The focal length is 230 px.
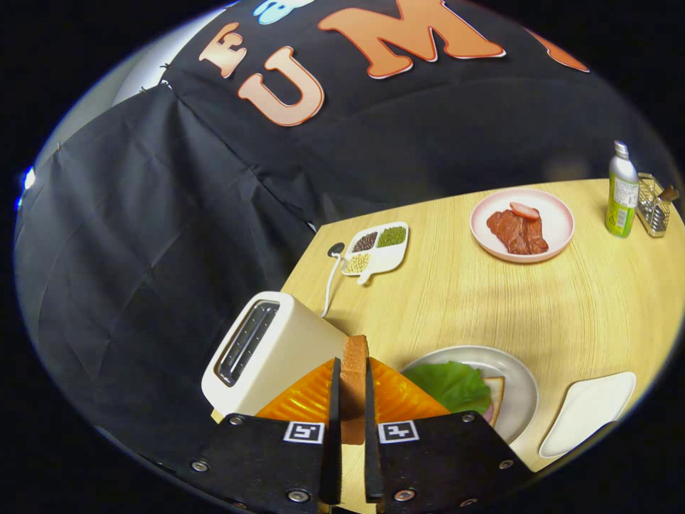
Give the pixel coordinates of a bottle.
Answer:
(621,193)

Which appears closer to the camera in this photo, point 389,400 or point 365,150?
point 389,400

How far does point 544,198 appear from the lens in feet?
1.039

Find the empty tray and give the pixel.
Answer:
(585, 413)

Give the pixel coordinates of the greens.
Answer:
(449, 385)

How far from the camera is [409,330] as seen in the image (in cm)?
33.6

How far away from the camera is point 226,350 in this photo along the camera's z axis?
275 millimetres

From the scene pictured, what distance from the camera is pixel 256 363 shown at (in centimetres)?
22.0

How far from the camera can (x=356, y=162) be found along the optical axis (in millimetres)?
713

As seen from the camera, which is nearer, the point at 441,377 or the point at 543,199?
the point at 441,377

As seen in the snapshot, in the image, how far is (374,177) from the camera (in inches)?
28.97

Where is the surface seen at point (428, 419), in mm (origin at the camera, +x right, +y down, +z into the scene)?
(31, 69, 62)

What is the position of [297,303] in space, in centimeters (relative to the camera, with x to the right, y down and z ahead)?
(-5.8, 6.7, 28.9)

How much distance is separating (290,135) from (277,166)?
0.685 feet

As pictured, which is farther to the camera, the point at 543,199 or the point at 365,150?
the point at 365,150

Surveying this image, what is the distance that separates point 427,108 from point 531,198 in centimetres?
34.6

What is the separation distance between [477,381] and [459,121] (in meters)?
0.602

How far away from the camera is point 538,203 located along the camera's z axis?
1.081 ft

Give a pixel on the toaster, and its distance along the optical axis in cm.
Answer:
[269,353], 23.2 cm

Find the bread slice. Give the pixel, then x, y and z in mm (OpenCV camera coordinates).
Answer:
[353, 379], at (5, 78, 115)

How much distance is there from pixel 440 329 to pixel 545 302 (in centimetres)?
16.6

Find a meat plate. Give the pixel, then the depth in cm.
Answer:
(522, 225), 29.7 cm

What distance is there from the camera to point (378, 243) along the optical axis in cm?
52.6
